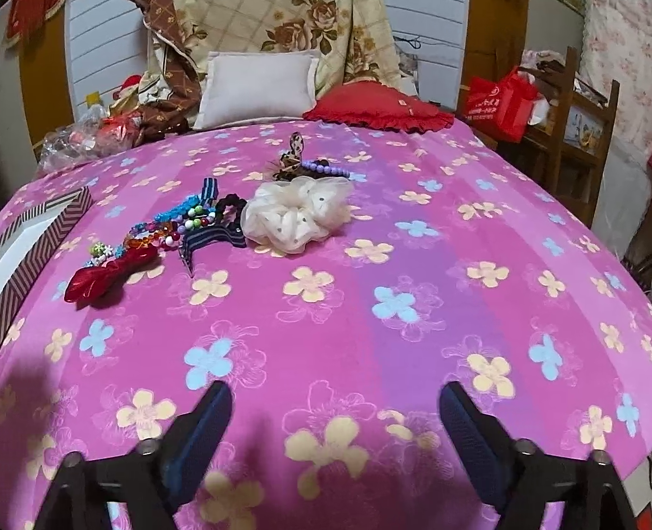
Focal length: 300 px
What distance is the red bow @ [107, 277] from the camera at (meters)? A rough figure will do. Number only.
0.22
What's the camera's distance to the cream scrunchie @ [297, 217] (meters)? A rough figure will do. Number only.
0.27
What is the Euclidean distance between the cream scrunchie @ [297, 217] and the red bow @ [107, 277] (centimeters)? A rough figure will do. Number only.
19
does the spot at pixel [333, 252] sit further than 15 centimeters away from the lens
yes
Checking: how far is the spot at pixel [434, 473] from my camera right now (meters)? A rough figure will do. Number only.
0.13
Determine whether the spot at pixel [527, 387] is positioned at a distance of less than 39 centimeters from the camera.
yes
